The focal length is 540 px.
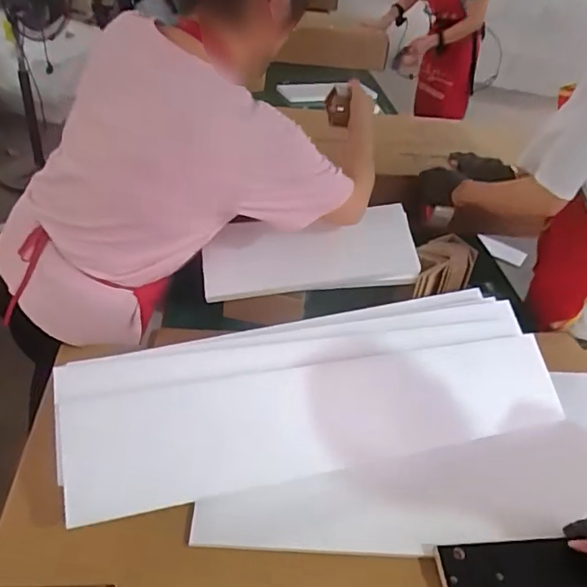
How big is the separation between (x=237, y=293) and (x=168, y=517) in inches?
17.07

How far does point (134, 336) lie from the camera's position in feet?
3.344

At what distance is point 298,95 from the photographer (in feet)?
7.773

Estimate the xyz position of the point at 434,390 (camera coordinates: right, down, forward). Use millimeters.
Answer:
(230, 158, 881)

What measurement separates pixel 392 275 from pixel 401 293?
49 mm

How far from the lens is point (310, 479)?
77.7cm

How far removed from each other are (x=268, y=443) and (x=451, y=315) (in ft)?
1.398

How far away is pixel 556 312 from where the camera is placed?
1.213 metres

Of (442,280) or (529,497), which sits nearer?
(529,497)

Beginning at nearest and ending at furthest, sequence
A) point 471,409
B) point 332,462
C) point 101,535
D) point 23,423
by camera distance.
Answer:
point 101,535
point 332,462
point 471,409
point 23,423

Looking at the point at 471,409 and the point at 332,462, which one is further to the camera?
the point at 471,409

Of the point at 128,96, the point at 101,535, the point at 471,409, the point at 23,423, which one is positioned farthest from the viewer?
the point at 23,423

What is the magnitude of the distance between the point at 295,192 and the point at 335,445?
425 millimetres

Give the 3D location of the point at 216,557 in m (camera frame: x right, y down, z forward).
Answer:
(-0.103, 0.352, 0.719)

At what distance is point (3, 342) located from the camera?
1748mm

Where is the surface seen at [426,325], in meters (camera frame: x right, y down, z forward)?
(0.235, 0.057, 0.953)

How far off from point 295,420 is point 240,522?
0.159m

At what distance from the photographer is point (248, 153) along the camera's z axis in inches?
35.90

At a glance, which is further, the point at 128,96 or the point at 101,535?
the point at 128,96

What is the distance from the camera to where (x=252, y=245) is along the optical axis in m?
1.071

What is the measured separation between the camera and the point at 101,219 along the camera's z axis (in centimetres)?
88.8

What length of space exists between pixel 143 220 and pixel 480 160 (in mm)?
946

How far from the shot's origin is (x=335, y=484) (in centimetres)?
78.5
